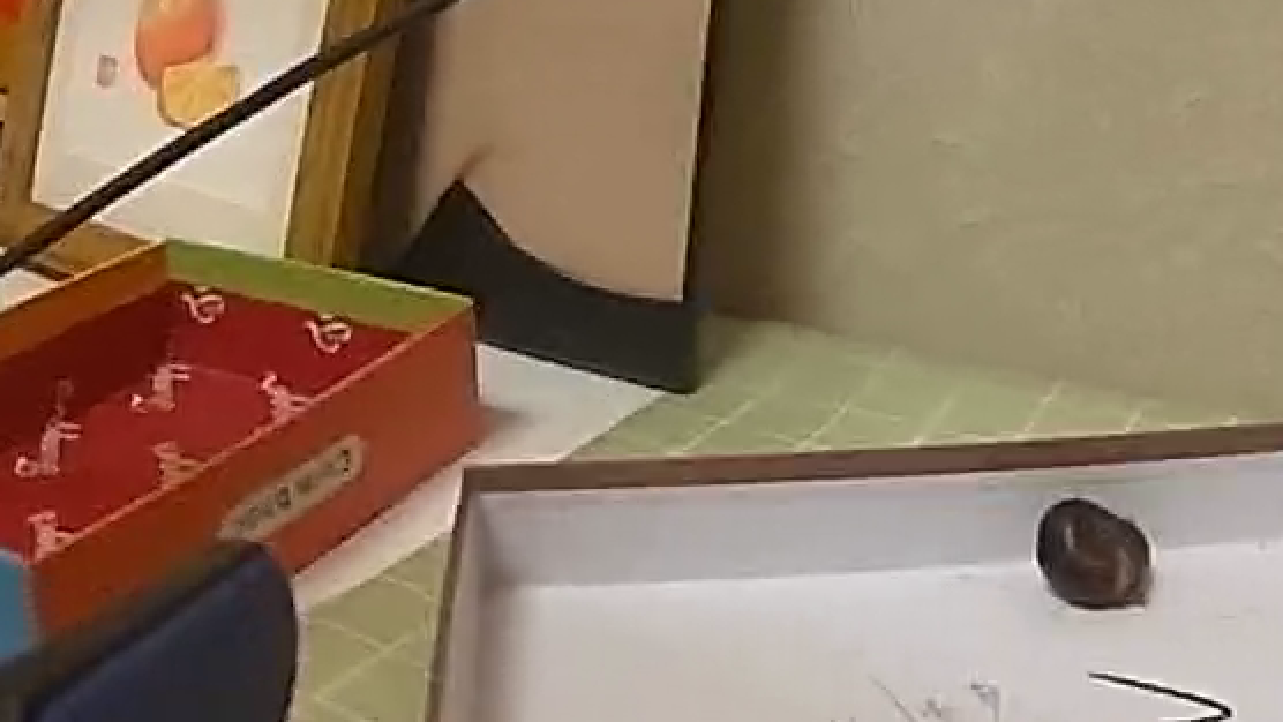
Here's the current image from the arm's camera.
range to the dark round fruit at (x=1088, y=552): 54.4 centimetres
